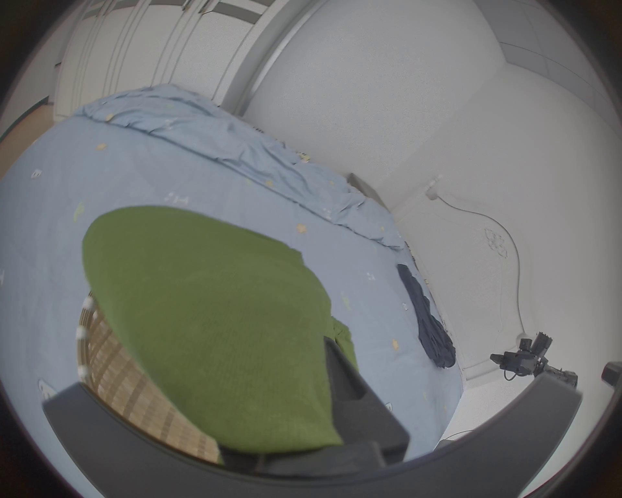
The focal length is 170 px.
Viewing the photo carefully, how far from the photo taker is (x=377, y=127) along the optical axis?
126.0 centimetres

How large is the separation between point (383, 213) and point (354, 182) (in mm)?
682

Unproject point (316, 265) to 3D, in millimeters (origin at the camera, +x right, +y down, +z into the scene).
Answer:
(13, 42, 433)

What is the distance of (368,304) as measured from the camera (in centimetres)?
47.3

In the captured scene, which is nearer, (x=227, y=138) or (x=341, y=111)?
(x=227, y=138)

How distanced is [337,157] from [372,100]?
1.989ft

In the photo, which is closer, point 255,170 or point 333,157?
point 255,170

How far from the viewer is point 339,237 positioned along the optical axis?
60.9 centimetres

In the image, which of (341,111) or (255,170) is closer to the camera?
(255,170)

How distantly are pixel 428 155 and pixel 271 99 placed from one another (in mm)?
1491

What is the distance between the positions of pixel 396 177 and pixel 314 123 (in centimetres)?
100.4

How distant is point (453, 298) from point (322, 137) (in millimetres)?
1600

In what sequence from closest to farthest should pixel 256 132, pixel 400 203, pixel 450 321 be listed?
pixel 256 132 → pixel 450 321 → pixel 400 203

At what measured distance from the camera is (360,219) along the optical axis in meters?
0.730

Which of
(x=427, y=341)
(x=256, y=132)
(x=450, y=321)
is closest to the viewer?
(x=427, y=341)

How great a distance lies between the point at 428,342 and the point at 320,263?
592mm

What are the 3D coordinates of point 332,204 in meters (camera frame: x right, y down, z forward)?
(0.083, -0.175, 0.636)

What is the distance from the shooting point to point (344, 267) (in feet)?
1.668

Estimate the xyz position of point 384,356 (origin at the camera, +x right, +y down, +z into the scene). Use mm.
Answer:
(199, 288, 383)

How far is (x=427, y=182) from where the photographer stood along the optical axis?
4.076 ft

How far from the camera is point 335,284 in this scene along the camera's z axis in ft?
1.426

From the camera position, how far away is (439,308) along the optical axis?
2.991 feet

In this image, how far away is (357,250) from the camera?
0.633 meters
